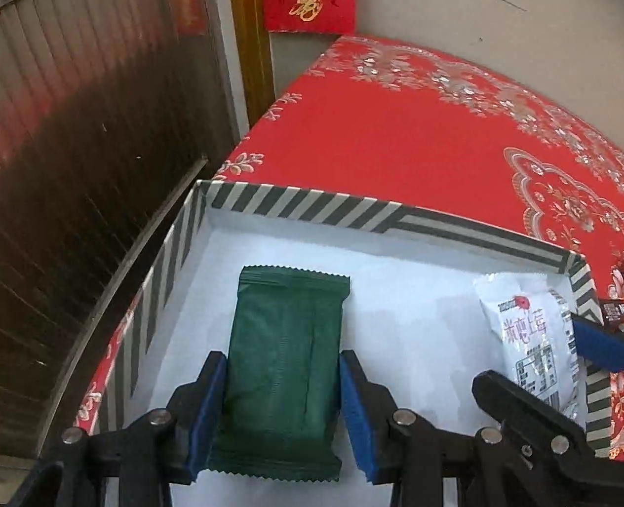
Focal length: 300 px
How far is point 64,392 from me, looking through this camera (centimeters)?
27.7 centimeters

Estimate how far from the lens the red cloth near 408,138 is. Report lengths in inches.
9.0 inches

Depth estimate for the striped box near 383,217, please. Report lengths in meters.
0.138 meters

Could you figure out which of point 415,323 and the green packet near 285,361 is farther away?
Point 415,323

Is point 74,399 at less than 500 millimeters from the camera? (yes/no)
Yes

